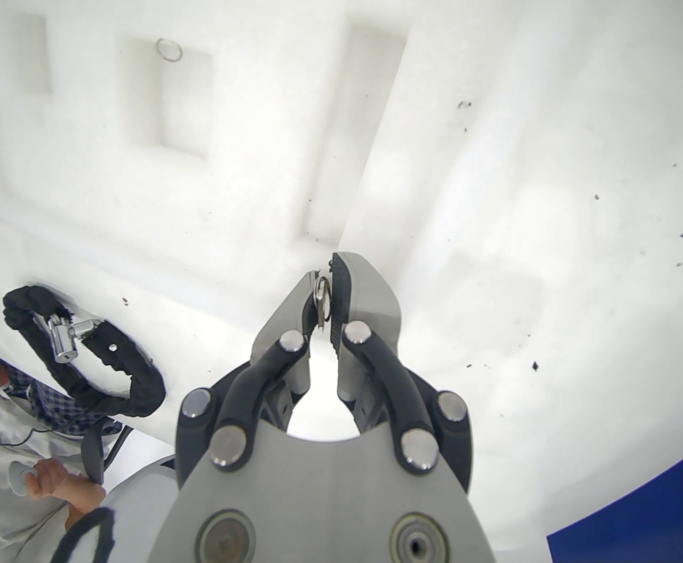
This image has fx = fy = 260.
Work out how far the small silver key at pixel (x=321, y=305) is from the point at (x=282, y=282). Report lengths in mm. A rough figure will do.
44

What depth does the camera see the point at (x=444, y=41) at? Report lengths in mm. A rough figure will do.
83

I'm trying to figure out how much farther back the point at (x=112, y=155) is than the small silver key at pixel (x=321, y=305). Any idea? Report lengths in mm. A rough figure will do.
26

